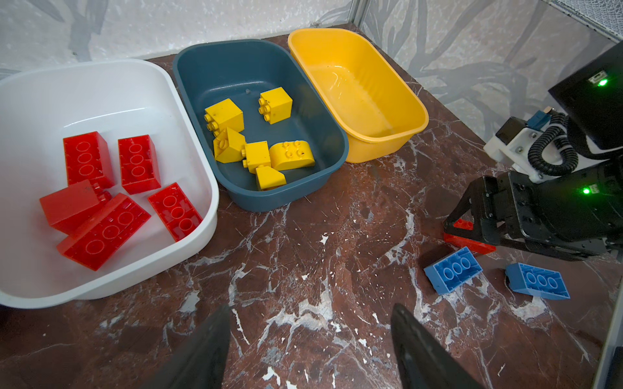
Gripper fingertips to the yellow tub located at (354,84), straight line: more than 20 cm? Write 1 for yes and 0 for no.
1
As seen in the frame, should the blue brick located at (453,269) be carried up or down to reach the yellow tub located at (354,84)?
up
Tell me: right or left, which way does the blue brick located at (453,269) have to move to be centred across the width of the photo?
left
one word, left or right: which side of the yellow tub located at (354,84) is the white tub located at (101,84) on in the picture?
left
